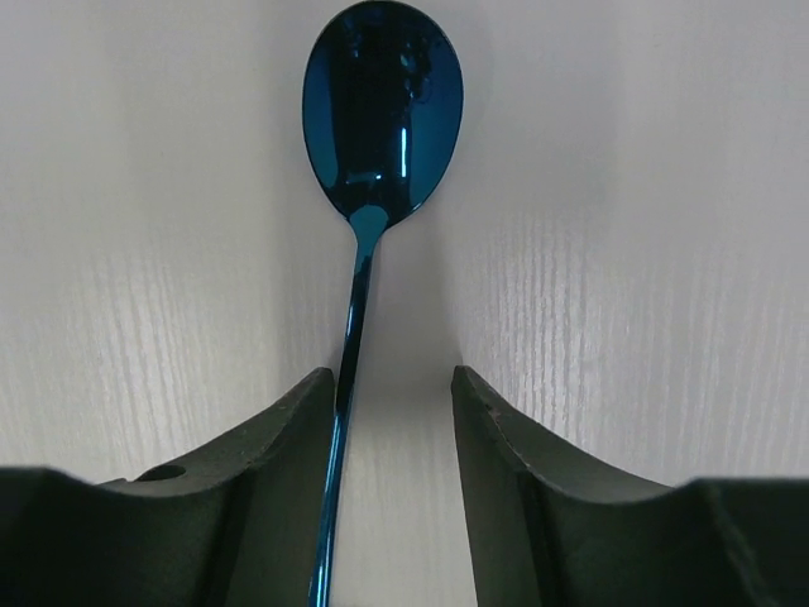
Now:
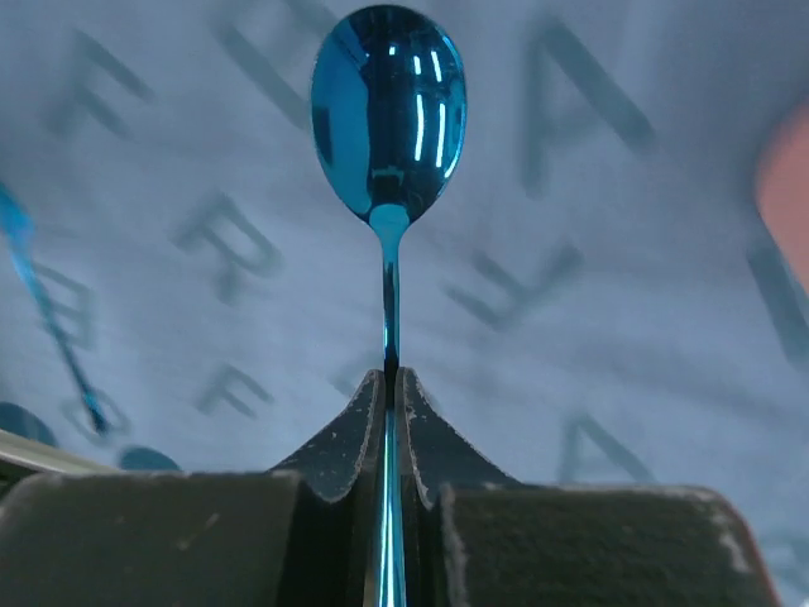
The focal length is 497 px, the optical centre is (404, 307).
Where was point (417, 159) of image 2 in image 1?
moved
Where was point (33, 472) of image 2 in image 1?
out of view
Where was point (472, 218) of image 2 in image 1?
out of view
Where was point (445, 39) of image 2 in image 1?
moved
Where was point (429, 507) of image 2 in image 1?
on the gripper
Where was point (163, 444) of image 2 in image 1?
out of view
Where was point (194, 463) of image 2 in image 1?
out of view
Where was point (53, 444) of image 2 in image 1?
out of view
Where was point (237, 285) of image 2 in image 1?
out of view
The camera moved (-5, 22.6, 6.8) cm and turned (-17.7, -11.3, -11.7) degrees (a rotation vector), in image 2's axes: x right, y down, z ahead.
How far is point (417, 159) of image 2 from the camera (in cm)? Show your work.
In image 1: it moved, so can't triangulate
Depth ≈ 12.7 cm
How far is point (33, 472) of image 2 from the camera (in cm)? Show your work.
In image 1: out of view, so can't triangulate
Depth ≈ 41.6 cm
